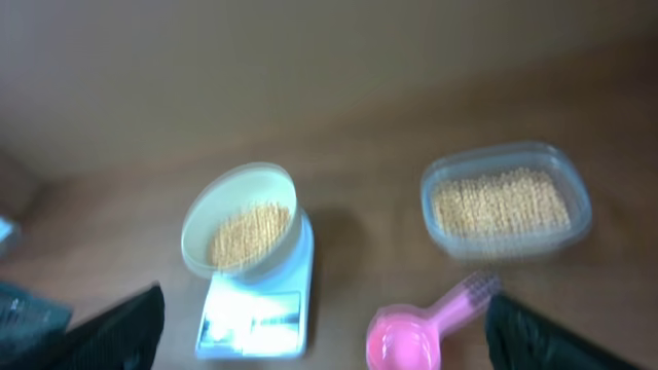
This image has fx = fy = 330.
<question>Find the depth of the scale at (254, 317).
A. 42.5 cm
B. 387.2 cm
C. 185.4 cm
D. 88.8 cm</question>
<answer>A</answer>
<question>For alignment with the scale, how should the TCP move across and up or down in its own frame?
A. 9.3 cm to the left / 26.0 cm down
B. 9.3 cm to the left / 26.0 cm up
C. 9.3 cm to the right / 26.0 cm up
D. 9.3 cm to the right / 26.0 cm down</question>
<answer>A</answer>
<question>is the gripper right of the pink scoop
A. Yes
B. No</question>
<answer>B</answer>
